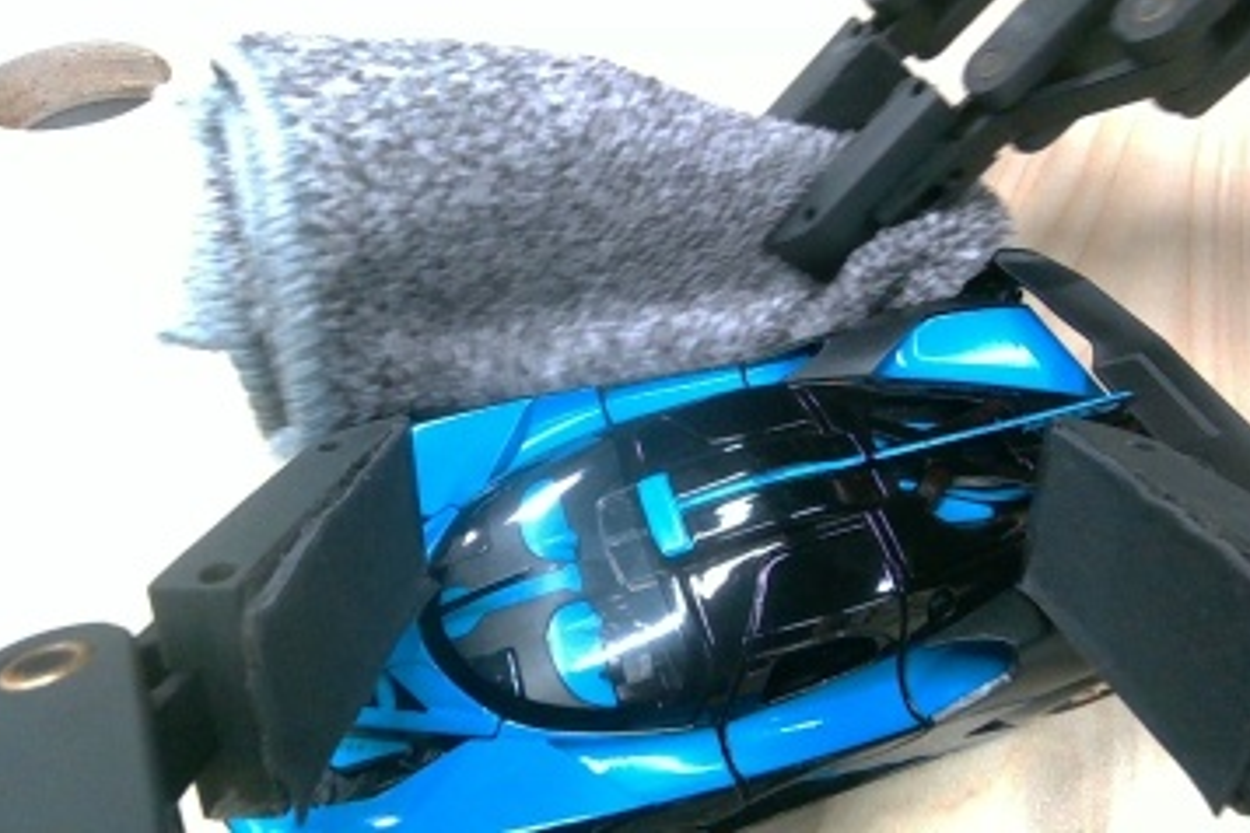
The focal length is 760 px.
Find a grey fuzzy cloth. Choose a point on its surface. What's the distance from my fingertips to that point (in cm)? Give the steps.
Where the fingertips would meet: pixel (716, 463), depth ≈ 11.4 cm
Grey fuzzy cloth: pixel (495, 211), depth ≈ 11.8 cm
Ahead = object depth − fingertip depth = 11.8 − 11.4 = 0.4 cm
Right of the fingertips ≈ -3.4 cm
Down from the fingertips ≈ -3.9 cm
Distance = √(ahead² + right² + down²) = √(0.4² + (-3.4)² + (-3.9)²) = 5.2 cm
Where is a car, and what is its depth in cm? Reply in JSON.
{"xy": [730, 628], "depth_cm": 9.5}
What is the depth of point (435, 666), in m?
0.087
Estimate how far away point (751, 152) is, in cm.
13.4
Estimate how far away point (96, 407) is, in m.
0.143
